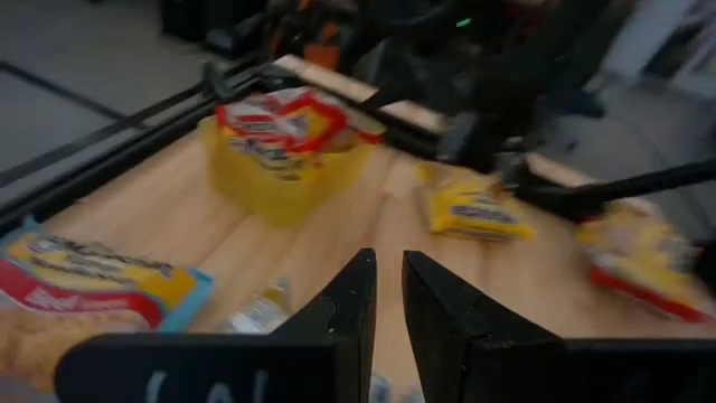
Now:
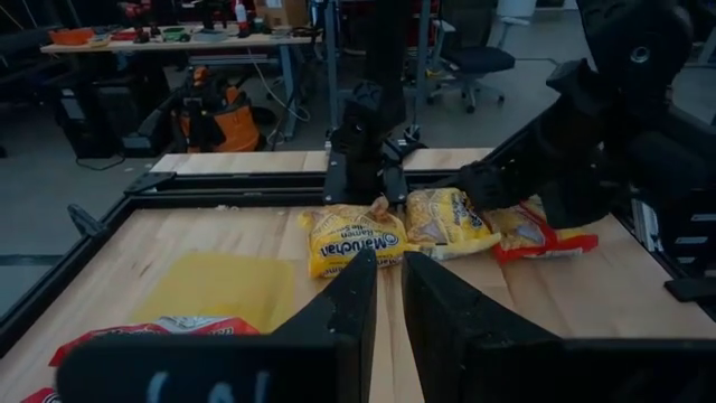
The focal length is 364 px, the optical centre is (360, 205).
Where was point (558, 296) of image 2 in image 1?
[640, 336]
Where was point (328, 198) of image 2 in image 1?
[444, 157]
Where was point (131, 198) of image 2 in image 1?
[258, 79]
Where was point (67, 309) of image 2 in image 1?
[191, 150]
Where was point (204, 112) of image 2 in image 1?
[296, 37]
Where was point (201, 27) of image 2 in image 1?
out of view
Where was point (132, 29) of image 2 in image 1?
out of view
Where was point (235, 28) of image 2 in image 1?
out of view
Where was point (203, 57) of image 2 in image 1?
out of view
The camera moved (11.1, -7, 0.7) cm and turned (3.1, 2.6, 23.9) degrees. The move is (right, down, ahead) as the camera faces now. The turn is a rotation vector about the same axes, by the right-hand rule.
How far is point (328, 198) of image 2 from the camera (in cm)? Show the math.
In image 1: (444, 157)
Lens distortion: small
With the camera's turn undone = (444, 157) rotated by (-3.1, -2.6, -23.9) degrees = (405, 151)
Shift in x = 405 - 328 = 77 px
Pixels from centre = 405 - 360 = 45 px
Depth = (focal length × move right - pixels from centre × move ahead) / shift = (364 × 11.1 - 45 × 0.7) / 77 = (4040.4 - 31.5) / 77 = 4008.9 / 77 = 52.1 cm
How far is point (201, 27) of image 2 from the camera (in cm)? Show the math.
In image 1: out of view, so can't triangulate
Depth by eye ≈ 271.3 cm
